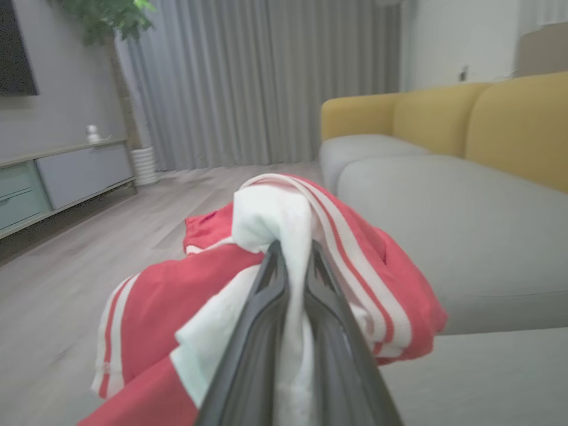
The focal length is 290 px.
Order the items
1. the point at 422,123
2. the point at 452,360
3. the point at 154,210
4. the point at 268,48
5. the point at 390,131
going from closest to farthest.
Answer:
the point at 452,360, the point at 422,123, the point at 154,210, the point at 390,131, the point at 268,48

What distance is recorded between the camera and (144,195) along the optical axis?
2.582m

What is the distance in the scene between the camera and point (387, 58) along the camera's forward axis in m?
3.100

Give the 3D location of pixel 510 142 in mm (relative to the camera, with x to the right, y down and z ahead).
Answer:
(847, -266, 1043)

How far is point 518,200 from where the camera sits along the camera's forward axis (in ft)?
2.232

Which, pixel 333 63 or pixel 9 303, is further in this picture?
pixel 333 63

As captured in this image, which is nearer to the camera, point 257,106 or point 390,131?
point 390,131

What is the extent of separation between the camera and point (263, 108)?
334.0cm

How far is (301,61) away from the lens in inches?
124.63

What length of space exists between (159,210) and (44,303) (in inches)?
42.24

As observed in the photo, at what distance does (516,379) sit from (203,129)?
3.593 m

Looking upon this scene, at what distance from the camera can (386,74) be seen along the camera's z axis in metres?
3.144

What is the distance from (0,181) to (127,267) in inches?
32.74

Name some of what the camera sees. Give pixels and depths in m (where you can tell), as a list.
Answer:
- garment [151,307]
- low cabinet [3,195]: 1.461 m
- pale wood floor [92,248]: 1.561 m

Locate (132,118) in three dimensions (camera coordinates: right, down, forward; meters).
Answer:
(-1.440, -0.897, 2.809)

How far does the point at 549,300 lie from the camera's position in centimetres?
40.1

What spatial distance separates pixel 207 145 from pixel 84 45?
142.5 centimetres

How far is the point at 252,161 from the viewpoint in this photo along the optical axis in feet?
11.555
